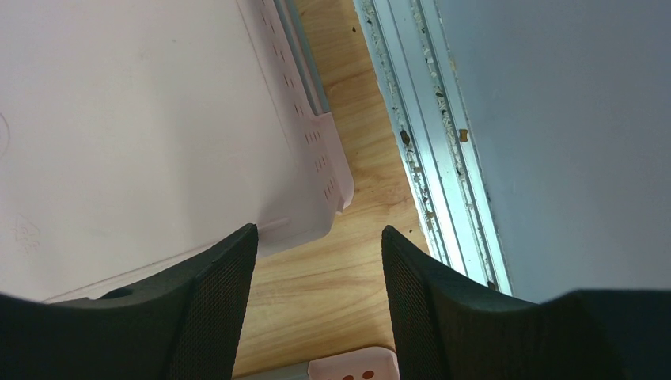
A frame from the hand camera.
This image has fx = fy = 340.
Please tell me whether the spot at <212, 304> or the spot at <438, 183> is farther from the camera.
spot at <438, 183>
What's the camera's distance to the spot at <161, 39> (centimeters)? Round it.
14
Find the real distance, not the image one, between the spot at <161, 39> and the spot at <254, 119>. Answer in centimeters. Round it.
5
